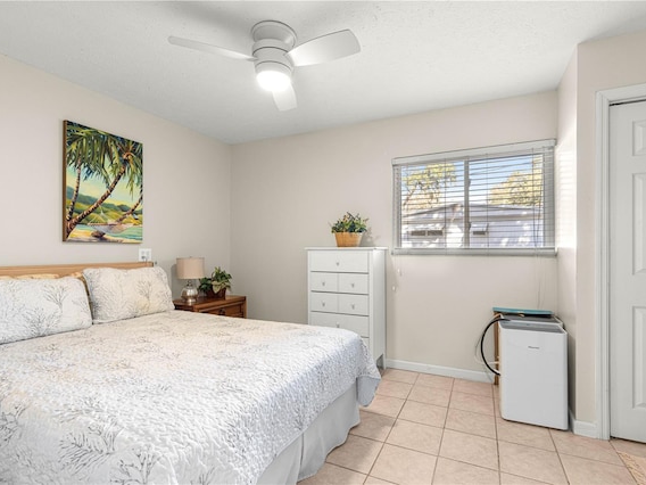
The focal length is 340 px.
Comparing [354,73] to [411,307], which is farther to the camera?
[411,307]

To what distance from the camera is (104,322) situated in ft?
8.01

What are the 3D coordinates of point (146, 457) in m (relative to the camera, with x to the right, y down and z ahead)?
(-0.48, 0.58, 0.94)

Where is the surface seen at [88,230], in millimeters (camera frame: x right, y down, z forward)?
(-1907, -97, 2858)

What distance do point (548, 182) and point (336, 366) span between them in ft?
7.74

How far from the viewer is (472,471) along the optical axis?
181 centimetres

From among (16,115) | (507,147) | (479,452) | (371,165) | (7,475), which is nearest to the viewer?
(7,475)

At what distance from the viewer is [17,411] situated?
3.88ft

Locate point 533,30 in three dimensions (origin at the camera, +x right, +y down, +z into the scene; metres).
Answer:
(1.28, -1.29, 2.03)

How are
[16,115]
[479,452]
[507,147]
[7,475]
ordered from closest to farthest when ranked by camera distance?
[7,475] → [479,452] → [16,115] → [507,147]

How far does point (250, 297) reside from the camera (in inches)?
167

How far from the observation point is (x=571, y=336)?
2.29 metres

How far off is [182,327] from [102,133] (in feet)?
6.08

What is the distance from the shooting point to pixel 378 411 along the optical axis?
2.52m

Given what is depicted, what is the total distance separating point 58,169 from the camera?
268 centimetres

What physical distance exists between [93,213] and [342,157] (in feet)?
7.72

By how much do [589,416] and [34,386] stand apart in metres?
2.95

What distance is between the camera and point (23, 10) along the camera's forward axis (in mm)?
1958

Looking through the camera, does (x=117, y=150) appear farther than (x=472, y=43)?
Yes

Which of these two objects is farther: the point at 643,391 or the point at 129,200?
the point at 129,200

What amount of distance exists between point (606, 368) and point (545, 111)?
204cm

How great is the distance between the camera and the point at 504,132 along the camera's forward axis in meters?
2.97
